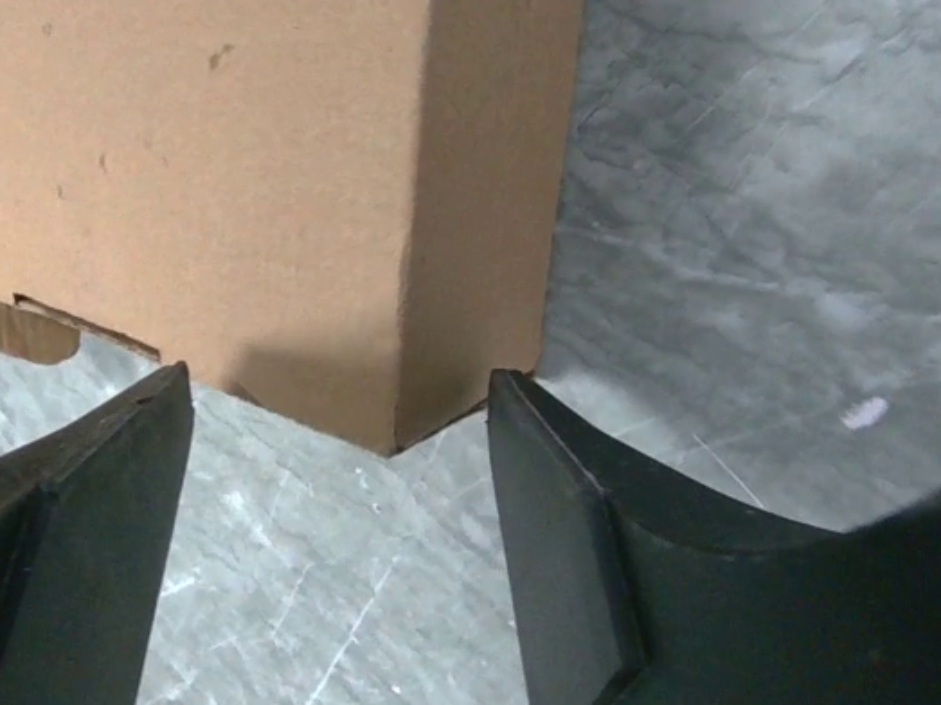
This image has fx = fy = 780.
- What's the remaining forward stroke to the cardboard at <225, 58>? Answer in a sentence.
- The approach depth from the fingertips to the cardboard at <225, 58> is about 42 mm.
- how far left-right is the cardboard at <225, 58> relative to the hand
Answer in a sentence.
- The horizontal offset in the image from the tool tip to the cardboard at <225, 58> is 21 mm to the left.
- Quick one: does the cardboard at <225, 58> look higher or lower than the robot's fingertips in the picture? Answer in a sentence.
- The cardboard at <225, 58> is higher in the picture.
